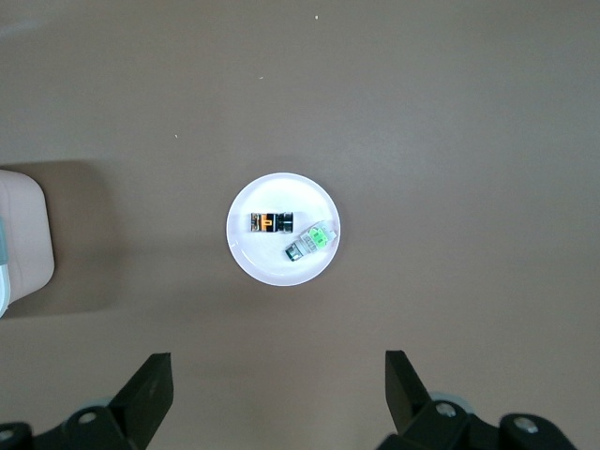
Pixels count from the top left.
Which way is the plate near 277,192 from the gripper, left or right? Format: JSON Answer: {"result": "left"}
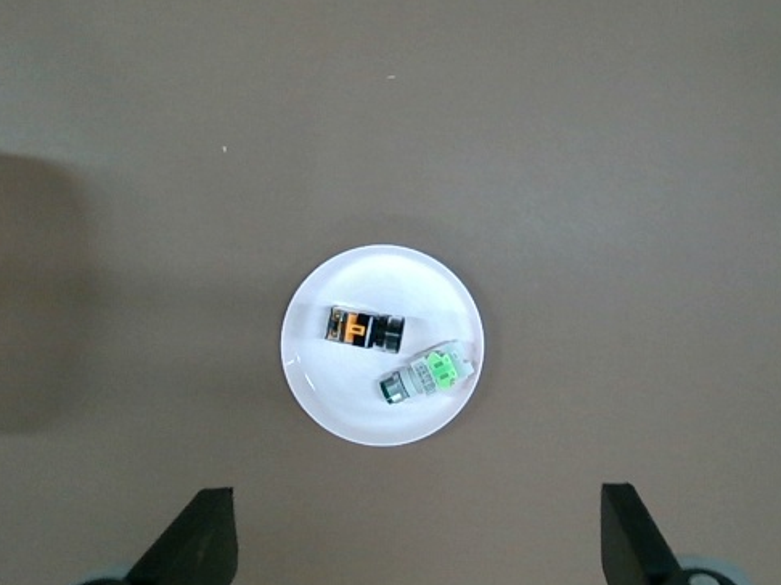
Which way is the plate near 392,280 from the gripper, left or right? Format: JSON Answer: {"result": "left"}
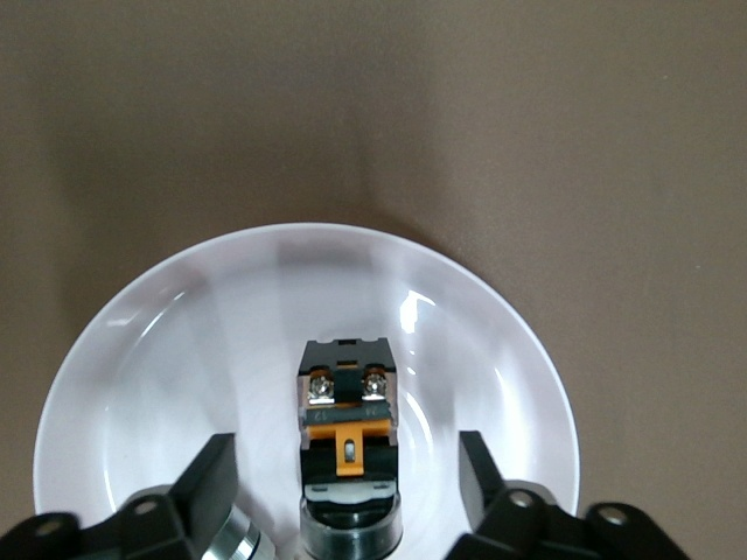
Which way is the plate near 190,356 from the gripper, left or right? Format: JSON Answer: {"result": "left"}
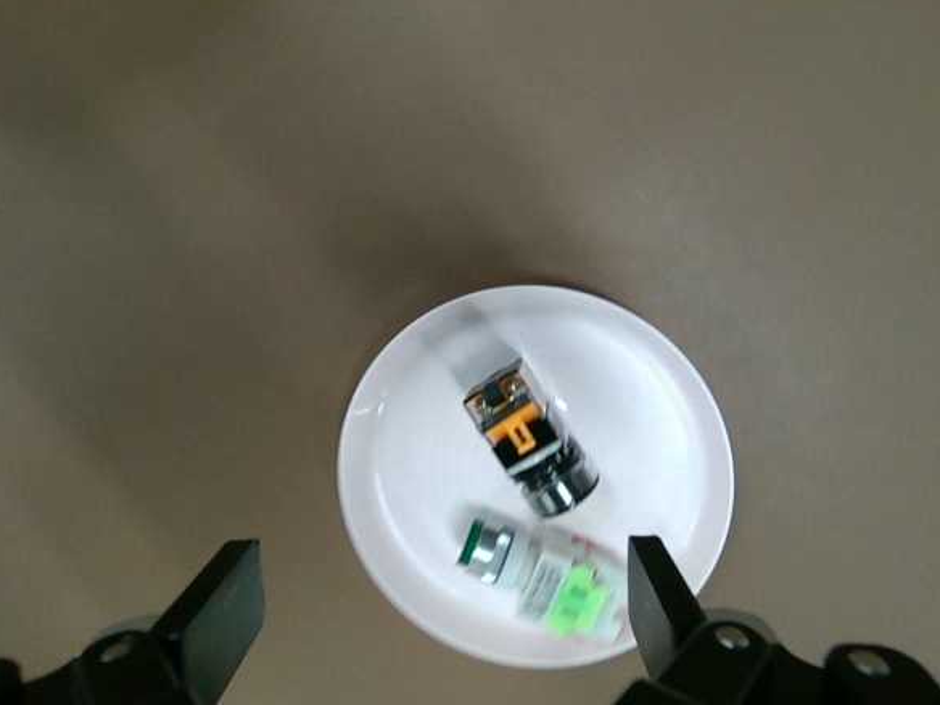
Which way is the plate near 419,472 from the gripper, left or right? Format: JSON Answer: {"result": "left"}
